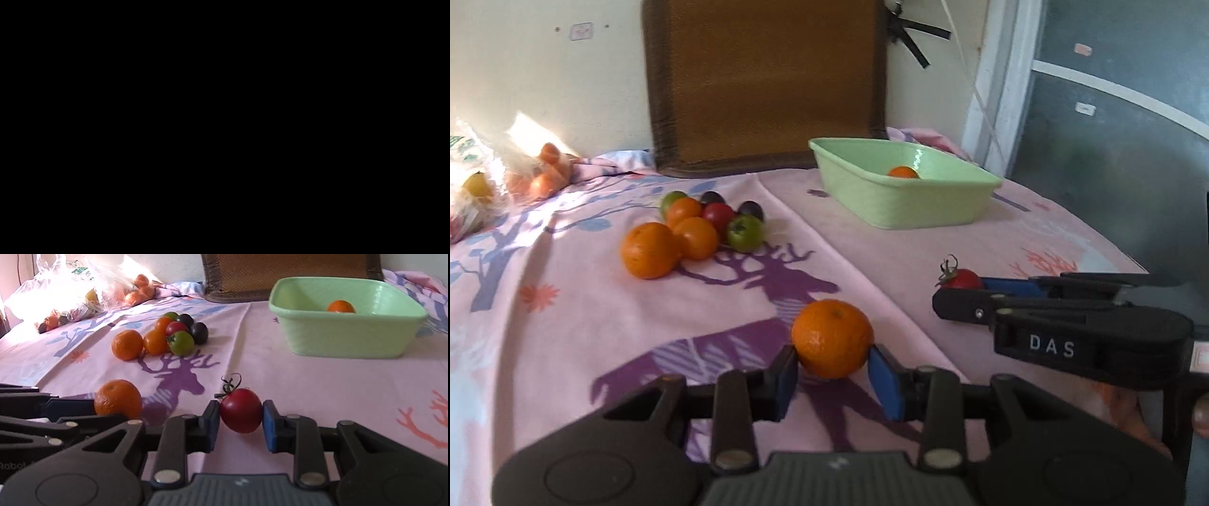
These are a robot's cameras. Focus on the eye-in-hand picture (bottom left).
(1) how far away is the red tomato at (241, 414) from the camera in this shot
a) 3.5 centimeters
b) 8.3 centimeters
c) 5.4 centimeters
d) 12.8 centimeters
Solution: d
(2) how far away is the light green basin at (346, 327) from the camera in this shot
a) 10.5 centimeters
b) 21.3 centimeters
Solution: b
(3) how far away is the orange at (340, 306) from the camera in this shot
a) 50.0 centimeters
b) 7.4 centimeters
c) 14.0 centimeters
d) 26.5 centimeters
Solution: d
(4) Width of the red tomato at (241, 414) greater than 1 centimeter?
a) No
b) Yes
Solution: b
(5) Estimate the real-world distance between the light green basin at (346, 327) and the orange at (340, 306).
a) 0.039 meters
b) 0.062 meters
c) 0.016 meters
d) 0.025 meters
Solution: b
